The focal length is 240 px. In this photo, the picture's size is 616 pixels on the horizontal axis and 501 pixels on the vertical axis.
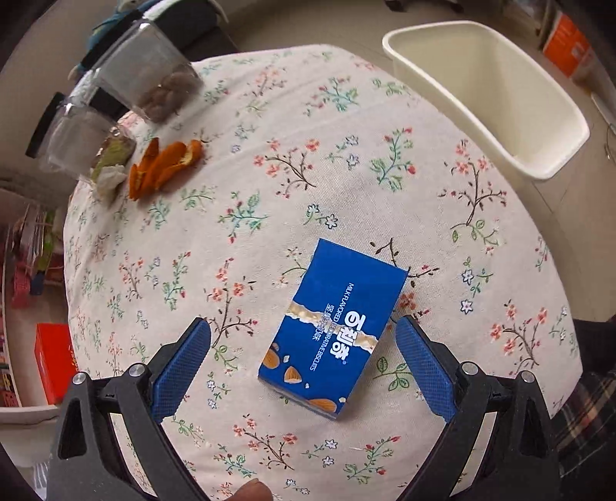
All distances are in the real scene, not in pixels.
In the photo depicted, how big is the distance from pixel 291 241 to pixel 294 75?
0.557 ft

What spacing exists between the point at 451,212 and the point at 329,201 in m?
0.082

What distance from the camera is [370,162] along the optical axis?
0.496ft

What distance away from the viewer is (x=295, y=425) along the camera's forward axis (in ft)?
0.442

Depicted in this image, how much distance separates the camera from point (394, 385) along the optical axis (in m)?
0.123

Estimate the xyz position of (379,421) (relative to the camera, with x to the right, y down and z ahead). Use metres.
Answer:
(0.049, 0.108, 0.120)

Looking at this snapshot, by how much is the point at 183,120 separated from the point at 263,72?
0.351ft

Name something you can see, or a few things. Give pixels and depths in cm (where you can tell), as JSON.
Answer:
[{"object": "white trash bin", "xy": [501, 104]}, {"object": "floral tablecloth", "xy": [347, 162], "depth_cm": 15.6}, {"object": "crumpled tissue", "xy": [110, 179], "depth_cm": 21.5}, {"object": "blue biscuit box", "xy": [332, 328], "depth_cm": 12.3}]

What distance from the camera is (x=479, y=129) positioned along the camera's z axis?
127mm

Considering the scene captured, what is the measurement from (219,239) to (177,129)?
0.530ft

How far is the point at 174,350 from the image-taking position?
0.080 m

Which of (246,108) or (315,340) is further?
(246,108)

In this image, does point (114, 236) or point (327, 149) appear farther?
point (114, 236)

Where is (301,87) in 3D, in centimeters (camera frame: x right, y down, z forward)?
(-0.2, -15.5, 18.0)

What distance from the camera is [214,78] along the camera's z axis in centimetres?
22.5

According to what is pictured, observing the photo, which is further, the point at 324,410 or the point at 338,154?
the point at 338,154

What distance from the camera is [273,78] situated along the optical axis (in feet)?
0.635

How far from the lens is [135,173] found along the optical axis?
198mm
